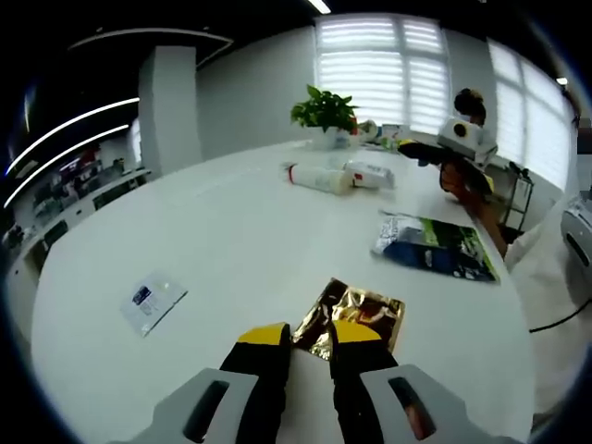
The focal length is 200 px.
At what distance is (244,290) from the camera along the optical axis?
15.3 cm

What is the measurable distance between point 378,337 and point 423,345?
52 millimetres

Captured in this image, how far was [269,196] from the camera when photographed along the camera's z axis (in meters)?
0.344

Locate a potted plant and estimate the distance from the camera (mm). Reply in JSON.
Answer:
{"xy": [324, 115], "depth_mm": 869}

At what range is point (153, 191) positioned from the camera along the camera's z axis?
50.6cm

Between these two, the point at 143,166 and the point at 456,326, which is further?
the point at 143,166

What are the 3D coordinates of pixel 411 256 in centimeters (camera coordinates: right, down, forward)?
(10.6, 2.3, 17.6)

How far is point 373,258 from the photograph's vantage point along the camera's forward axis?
183 mm

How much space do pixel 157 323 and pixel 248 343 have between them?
10.4cm

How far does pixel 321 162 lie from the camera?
0.630m

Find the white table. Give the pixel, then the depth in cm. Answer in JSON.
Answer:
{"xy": [222, 240], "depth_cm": 22.0}

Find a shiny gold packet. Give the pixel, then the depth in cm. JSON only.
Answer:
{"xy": [356, 314], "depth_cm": 12.5}

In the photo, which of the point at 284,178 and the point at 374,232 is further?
the point at 284,178

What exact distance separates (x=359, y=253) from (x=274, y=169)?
44.2cm

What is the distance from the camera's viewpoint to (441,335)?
10.1 centimetres

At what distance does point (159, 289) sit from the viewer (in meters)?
0.148

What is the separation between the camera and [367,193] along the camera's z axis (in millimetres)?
342

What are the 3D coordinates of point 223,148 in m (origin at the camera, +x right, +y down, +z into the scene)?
(-1.422, -1.473, 2.940)

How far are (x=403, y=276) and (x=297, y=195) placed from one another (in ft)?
0.772

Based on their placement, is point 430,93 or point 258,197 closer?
point 258,197
